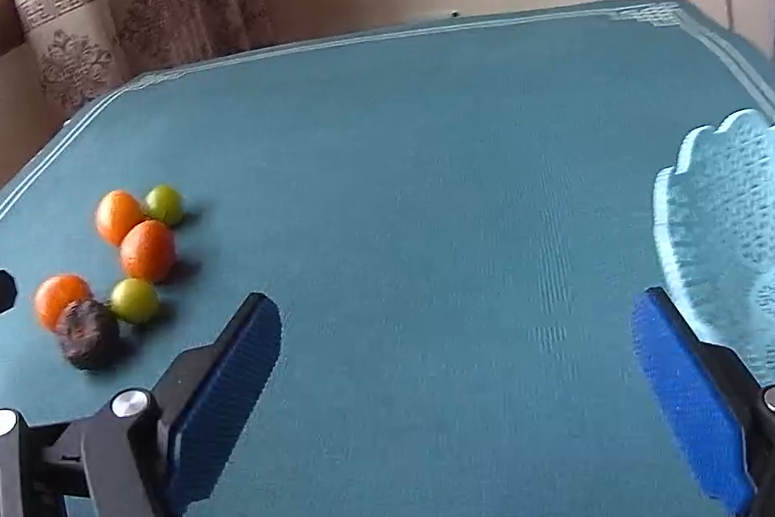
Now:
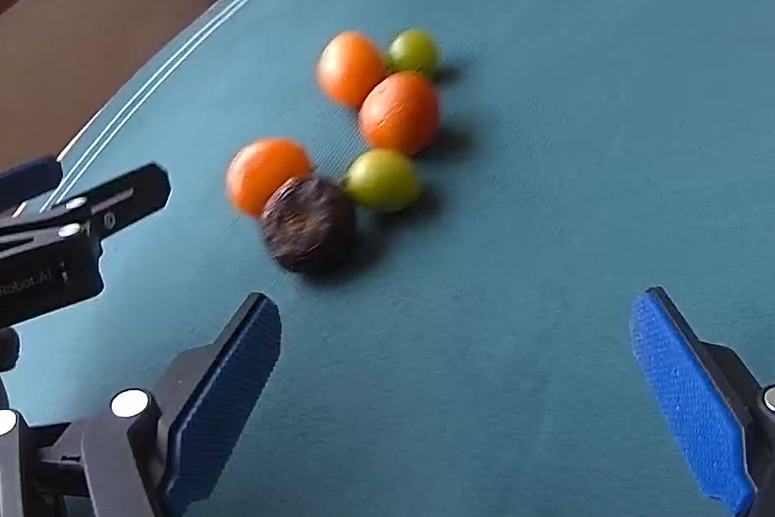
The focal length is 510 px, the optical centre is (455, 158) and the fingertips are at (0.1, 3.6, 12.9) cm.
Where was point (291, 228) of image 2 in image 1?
[75, 336]
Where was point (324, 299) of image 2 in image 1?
[100, 385]
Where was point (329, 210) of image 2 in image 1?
[98, 322]
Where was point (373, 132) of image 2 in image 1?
[128, 265]
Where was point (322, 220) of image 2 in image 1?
[93, 330]
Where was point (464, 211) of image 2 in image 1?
[192, 320]
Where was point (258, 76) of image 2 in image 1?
[57, 224]
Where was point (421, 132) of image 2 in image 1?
[159, 265]
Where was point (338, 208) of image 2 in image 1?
[104, 321]
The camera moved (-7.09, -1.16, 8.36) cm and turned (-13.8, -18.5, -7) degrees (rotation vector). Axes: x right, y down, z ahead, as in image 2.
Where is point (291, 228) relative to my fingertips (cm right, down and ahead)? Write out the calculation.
Same point in image 1: (75, 336)
Lens distortion: too large to triangulate
Estimated depth: about 20.0 cm
Right of the camera: about -6.8 cm
Down from the camera: about 2.9 cm
From the fingertips = (right, down, depth) - fingertips = (-6.8, 2.9, 20.0) - (0.1, 3.6, 12.9) = (-6.9, -0.7, 7.1) cm
Between the fingers? no
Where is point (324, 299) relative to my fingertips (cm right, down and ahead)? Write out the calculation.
Same point in image 1: (100, 385)
Lens distortion: too large to triangulate
Estimated depth: about 19.6 cm
Right of the camera: about -5.3 cm
Down from the camera: about 5.7 cm
From the fingertips = (right, down, depth) - fingertips = (-5.3, 5.7, 19.6) - (0.1, 3.6, 12.9) = (-5.4, 2.1, 6.7) cm
Between the fingers? no
